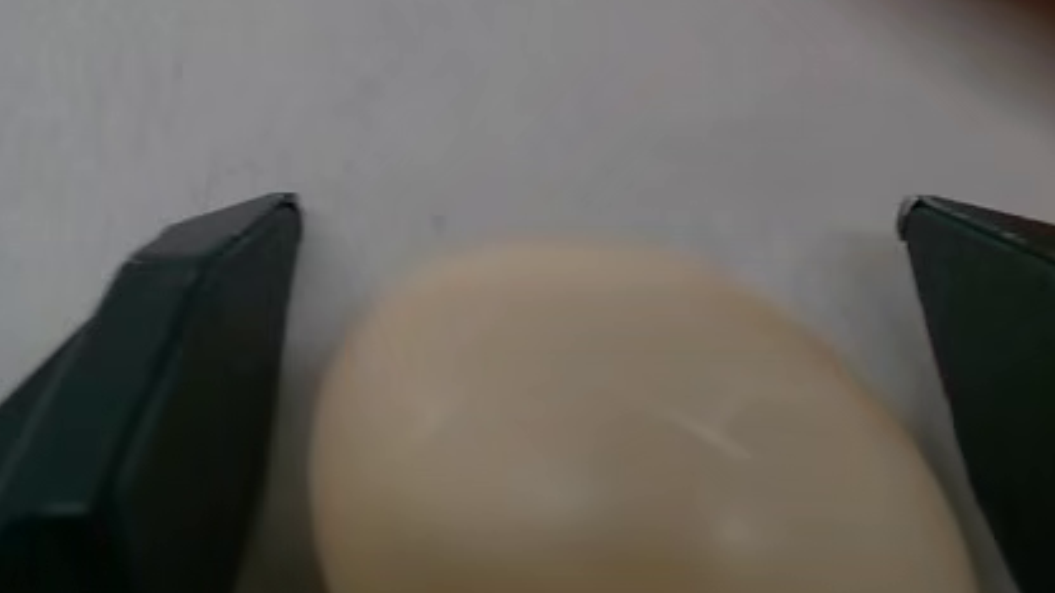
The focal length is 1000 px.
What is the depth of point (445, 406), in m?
0.071
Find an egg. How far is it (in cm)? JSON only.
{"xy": [642, 503], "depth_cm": 6.7}
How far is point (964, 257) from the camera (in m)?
0.089
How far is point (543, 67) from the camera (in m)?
0.118
